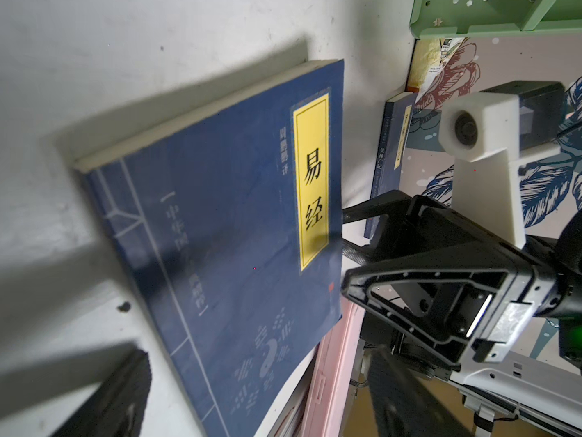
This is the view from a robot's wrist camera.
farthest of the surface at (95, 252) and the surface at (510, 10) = surface at (510, 10)
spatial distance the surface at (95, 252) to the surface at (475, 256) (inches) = 6.9
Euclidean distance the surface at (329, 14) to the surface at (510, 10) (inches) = 12.2
